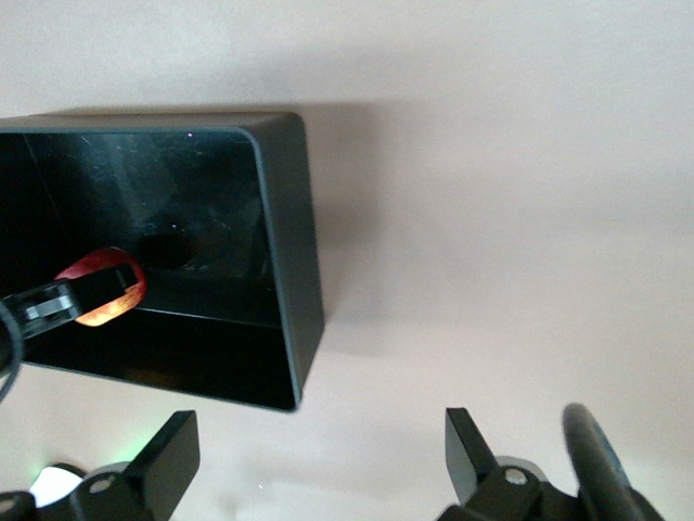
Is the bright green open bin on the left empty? The open bin is black, not bright green, and a rounded red and orange thing can be seen in it.
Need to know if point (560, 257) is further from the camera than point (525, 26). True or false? true
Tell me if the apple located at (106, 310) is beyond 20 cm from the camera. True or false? true
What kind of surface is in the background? A plain, off-white surface
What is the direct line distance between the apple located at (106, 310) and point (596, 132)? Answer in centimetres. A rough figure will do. 44 cm or so.
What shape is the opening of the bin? Rectangular with rounded corners
